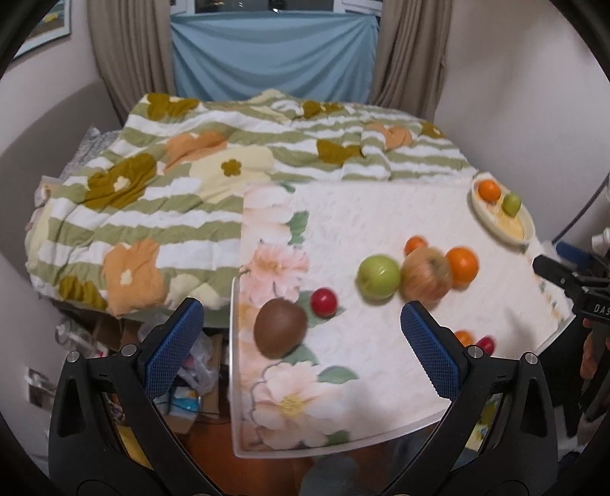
Compare the depth of the green apple at (378,277) and the table at (280,385); which is closer to the camera?
A) the table B) the green apple
A)
In this picture, how far from the camera is the small red fruit at (323,302)?
A) 6.2 in B) 25.5 in C) 10.0 in D) 15.9 in
C)
Does the gap between the lens and the surface at (434,310) exceed 5 in?
A) No B) Yes
B)
Find the distance between the brown kiwi at (280,328) and the camera.
A) 2.4 in B) 4.5 in C) 8.6 in D) 1.2 in
C)
What's the depth to the surface at (203,167)?
A) 13.7 in B) 3.5 in C) 7.0 in D) 27.0 in
D)
